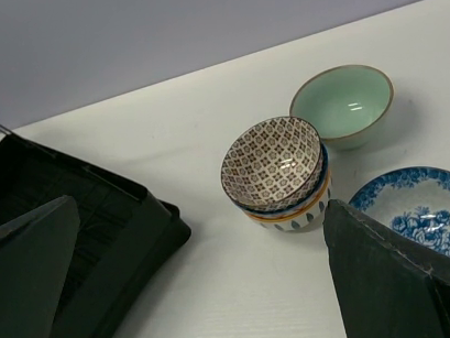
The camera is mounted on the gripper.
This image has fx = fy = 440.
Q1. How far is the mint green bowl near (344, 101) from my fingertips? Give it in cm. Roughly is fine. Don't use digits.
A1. Forty-four centimetres.

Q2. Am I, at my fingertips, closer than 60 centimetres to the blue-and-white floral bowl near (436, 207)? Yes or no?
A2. Yes.

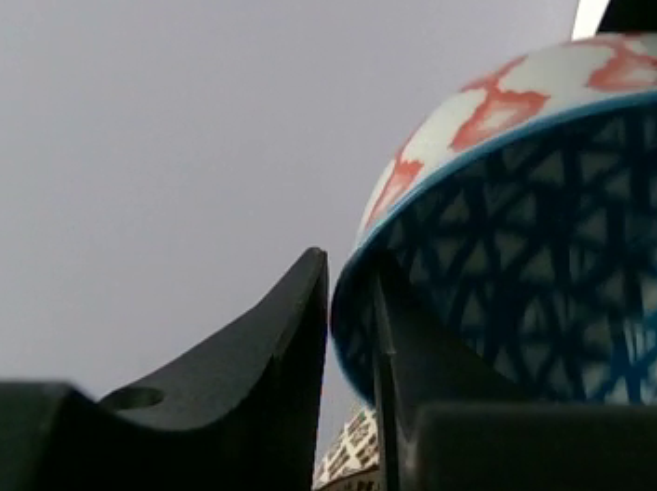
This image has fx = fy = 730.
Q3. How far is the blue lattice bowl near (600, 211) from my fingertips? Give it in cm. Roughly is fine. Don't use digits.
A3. Seven centimetres.

